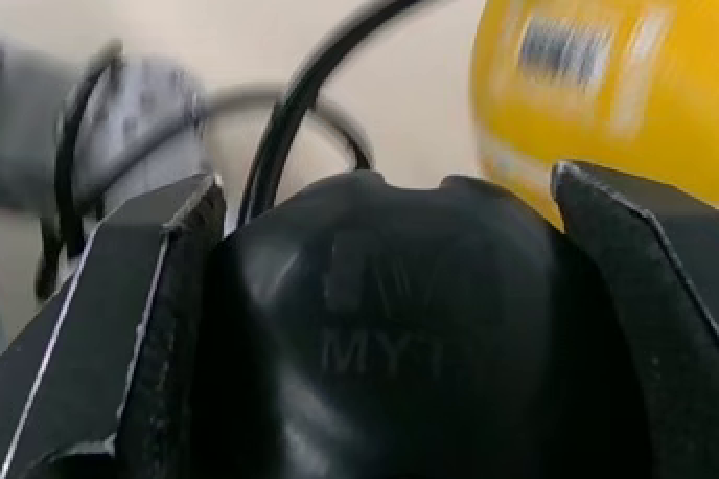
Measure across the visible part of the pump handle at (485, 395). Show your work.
Actual size ≈ 4.1 cm
Endpoints: (207, 378), (641, 406)
Size in pixels = √((641 - 207)² + (406 - 378)²) = 435 px
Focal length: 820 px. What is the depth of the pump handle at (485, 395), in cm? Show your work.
Distance from the camera = focal length × actual size / size in pixels = 820 × 4.1 / 435 = 7.7 cm
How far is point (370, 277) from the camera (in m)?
0.08
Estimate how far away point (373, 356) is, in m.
0.07
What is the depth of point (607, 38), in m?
0.22
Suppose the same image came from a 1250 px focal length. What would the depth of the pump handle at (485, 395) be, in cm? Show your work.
Distance from the camera = focal length × actual size / size in pixels = 1250 × 4.1 / 435 = 11.8 cm
